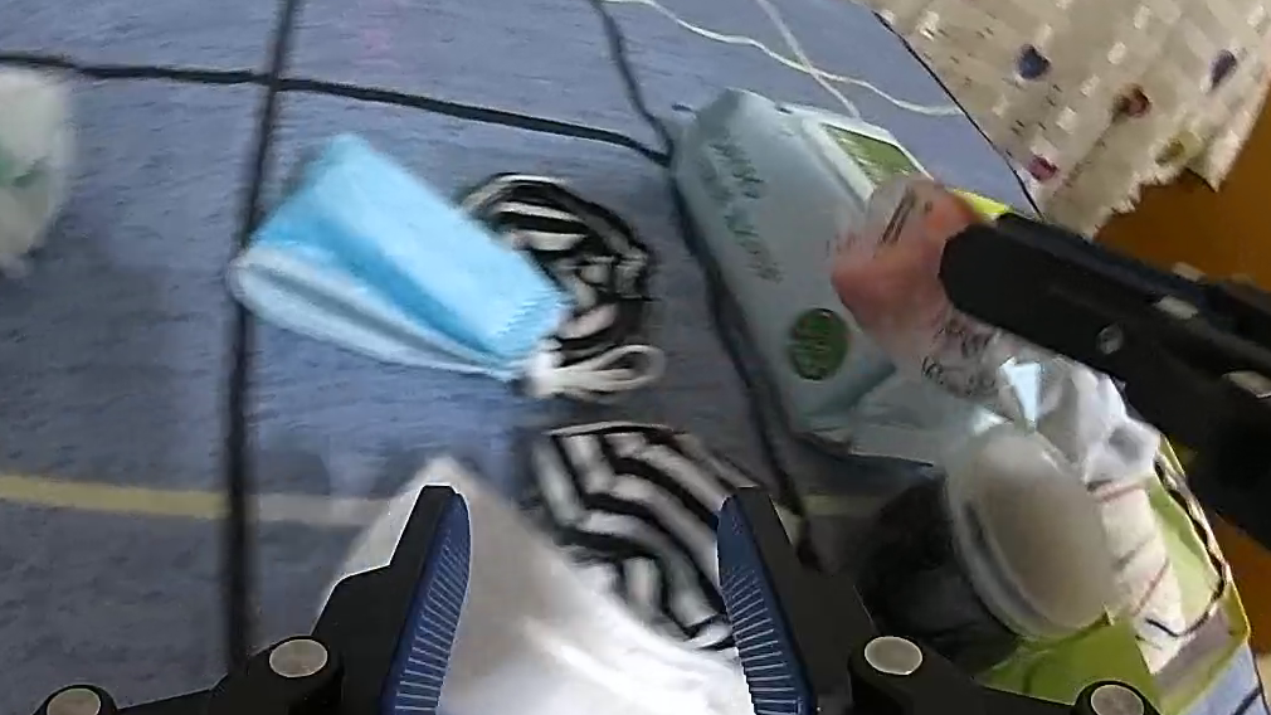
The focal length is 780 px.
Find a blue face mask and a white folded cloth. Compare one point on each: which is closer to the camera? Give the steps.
Blue face mask: pixel (391, 262), depth ≈ 19.8 cm
White folded cloth: pixel (593, 665), depth ≈ 15.6 cm
Compare the depths: 15.6 < 19.8
Closer: white folded cloth
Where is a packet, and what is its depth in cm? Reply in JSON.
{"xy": [895, 275], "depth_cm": 15.6}
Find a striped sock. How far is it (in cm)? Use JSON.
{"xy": [631, 501], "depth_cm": 17.6}
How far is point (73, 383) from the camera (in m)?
0.16
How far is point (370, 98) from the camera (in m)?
0.27
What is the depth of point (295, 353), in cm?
19.8
